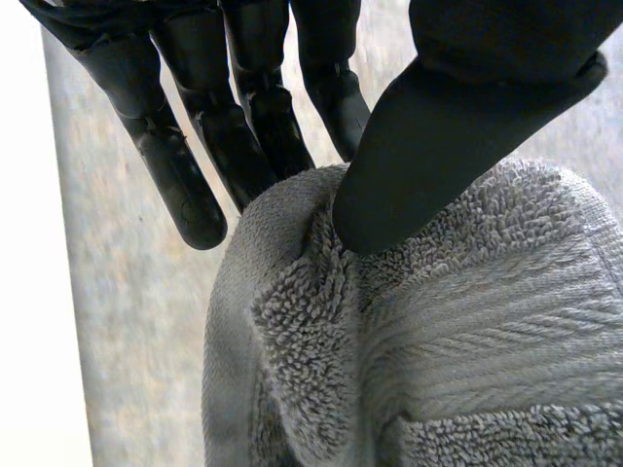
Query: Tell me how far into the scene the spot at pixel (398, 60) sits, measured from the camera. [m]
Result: Depth: 0.752 meters.
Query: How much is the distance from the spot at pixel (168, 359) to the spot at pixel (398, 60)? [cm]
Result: Just about 70.4 centimeters.
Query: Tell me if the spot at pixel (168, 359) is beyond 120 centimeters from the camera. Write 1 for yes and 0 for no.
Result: 0
